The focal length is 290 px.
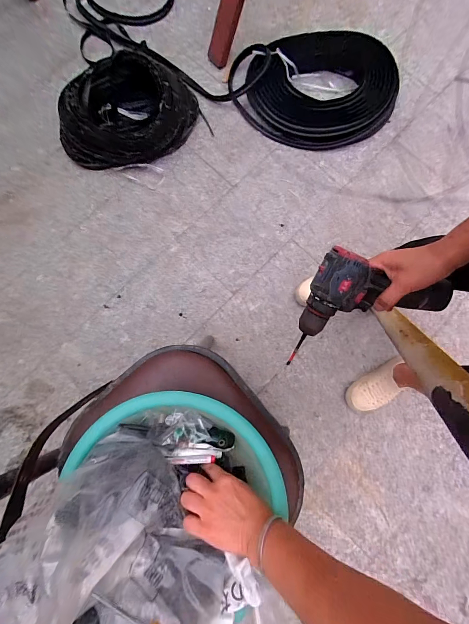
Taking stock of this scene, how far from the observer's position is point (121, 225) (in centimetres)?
108.3

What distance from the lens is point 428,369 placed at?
1.285ft

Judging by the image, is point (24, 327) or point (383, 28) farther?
point (383, 28)

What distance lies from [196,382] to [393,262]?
38.4 centimetres

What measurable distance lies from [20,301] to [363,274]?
112.7cm

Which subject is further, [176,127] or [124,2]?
[124,2]

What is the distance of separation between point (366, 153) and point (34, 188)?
4.245ft

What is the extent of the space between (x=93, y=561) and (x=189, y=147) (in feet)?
3.993

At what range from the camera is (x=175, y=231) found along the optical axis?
42.28 inches

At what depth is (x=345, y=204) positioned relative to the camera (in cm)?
108.4

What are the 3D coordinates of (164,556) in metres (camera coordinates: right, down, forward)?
(-0.090, 0.312, 0.371)

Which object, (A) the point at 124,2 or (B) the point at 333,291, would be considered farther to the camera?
(A) the point at 124,2

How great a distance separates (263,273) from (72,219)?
2.422 feet

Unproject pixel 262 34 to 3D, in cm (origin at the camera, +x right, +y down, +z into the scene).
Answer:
(13.1, -130.1, 135.8)

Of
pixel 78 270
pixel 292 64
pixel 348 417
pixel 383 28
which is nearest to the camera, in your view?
pixel 348 417

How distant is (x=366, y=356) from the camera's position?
0.987 m

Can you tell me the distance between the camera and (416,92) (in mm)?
1194

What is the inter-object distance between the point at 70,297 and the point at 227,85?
3.505ft

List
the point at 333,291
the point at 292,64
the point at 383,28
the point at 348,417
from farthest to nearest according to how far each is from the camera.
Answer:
the point at 383,28, the point at 292,64, the point at 348,417, the point at 333,291

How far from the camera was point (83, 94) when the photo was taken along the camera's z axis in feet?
3.519

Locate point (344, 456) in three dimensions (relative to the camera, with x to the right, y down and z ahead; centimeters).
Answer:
(35.4, 46.5, 93.1)

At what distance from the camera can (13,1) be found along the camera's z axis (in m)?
1.356

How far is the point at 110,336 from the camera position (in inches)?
39.28
